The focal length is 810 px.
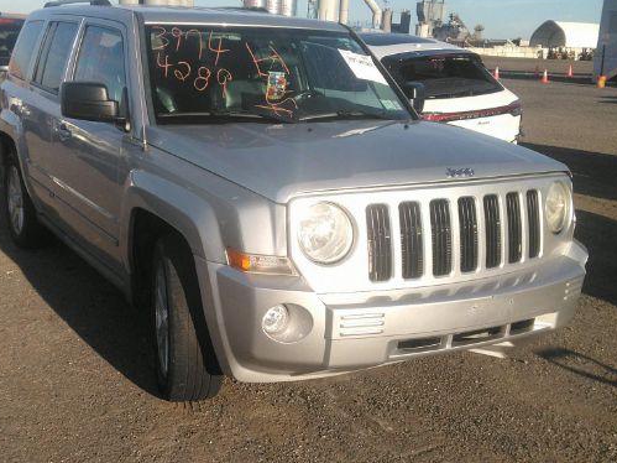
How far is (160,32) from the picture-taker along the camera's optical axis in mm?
4500

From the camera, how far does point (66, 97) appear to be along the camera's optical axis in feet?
13.1

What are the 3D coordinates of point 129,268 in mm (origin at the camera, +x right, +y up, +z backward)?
(-931, -189, -4161)

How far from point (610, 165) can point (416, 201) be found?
31.7 feet

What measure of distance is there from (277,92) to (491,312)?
1807 millimetres

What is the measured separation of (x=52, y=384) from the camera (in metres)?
4.17

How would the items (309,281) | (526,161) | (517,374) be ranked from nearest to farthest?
(309,281), (526,161), (517,374)

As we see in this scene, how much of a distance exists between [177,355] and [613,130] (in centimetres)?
1508

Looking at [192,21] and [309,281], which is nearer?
[309,281]

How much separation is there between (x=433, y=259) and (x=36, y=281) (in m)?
3.56

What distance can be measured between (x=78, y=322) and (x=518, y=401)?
2705 mm

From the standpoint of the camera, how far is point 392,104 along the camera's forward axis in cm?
488

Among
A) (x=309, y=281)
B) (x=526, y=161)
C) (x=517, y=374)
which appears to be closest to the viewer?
(x=309, y=281)

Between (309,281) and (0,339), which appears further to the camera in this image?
(0,339)

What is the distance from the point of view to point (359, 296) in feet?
10.5

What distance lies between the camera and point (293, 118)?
433cm

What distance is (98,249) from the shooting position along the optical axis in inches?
185

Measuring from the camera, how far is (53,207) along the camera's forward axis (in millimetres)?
5525

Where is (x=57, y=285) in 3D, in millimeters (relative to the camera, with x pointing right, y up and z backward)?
(-1829, -392, -5812)

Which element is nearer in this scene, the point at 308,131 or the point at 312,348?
the point at 312,348

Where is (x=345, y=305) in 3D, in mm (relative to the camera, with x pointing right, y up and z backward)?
(144, -288, -3181)

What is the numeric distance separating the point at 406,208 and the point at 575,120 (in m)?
16.6

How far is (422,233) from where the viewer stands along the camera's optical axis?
335 centimetres
